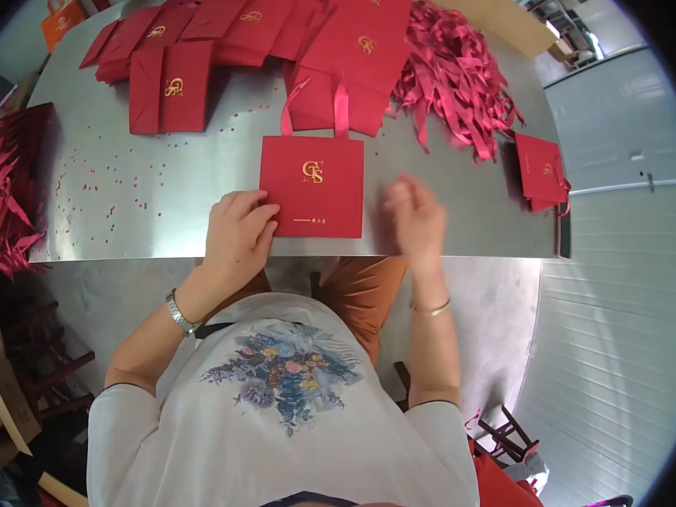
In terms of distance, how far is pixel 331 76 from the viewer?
0.997 ft

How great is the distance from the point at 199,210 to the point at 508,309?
187.0 centimetres

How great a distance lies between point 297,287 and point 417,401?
86.7 cm

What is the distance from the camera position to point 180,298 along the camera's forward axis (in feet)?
0.86

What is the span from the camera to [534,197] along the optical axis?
0.43 meters

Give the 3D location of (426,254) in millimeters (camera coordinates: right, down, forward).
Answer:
(105, 0, 296)

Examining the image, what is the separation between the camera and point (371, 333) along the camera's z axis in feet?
1.75

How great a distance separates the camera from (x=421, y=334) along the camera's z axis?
32.7cm

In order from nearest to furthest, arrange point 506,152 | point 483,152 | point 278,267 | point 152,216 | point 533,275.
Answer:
point 152,216 → point 483,152 → point 506,152 → point 278,267 → point 533,275

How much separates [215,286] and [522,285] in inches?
78.99

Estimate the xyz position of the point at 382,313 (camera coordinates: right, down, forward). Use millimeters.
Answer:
(96, 128, 542)

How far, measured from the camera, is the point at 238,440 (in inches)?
6.33

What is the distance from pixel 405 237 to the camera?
30.3 centimetres

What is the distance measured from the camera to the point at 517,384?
1.57m

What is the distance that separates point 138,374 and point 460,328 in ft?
5.08

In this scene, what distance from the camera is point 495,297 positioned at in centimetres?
143.4

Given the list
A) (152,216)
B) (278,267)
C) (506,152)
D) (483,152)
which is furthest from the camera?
(278,267)

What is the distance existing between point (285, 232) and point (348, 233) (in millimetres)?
85

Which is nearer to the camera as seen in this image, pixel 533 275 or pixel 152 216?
pixel 152 216

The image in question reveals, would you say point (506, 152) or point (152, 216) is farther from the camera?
point (506, 152)

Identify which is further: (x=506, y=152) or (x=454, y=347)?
(x=506, y=152)

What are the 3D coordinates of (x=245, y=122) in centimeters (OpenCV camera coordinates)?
(-13.2, -19.5, 32.7)

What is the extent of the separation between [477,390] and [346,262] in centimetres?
160.9
